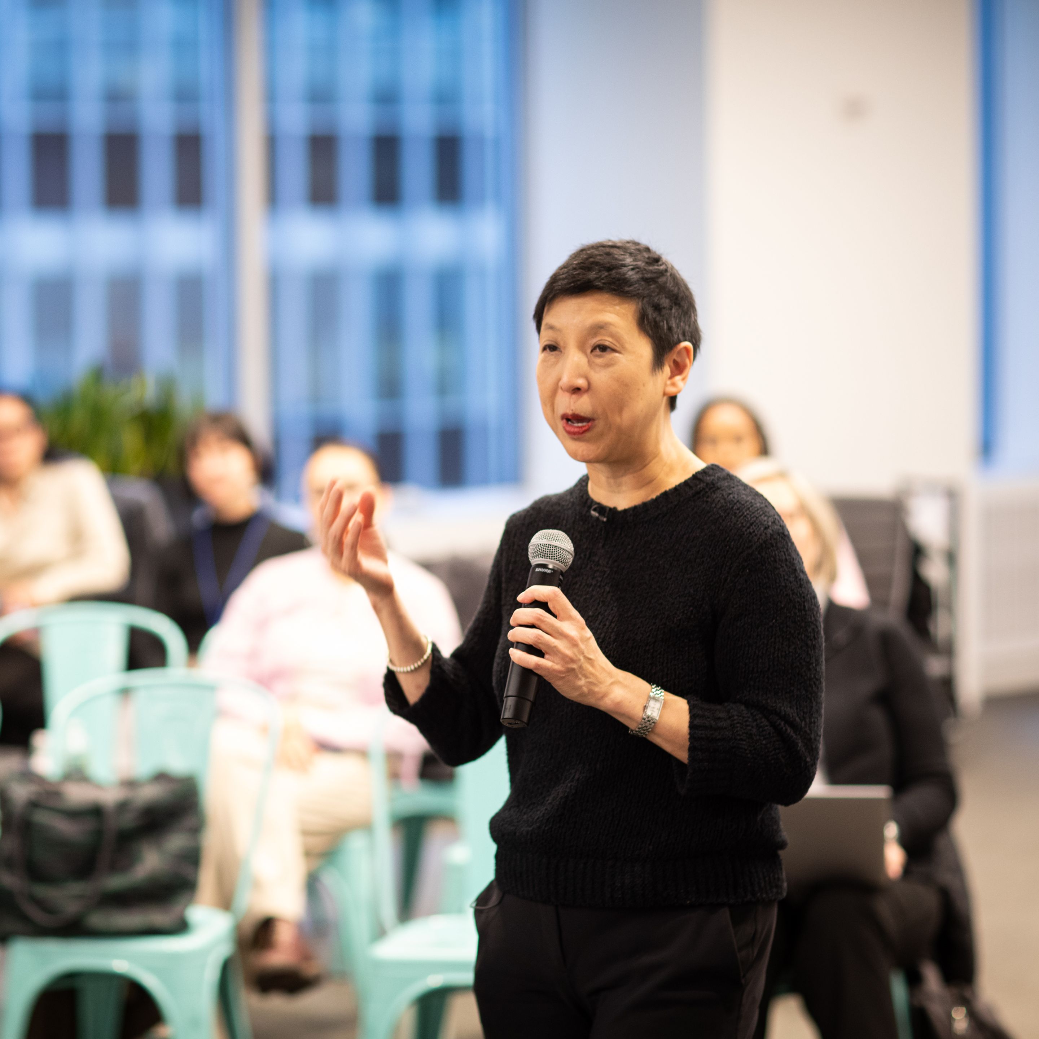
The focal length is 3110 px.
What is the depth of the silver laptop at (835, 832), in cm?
477.7
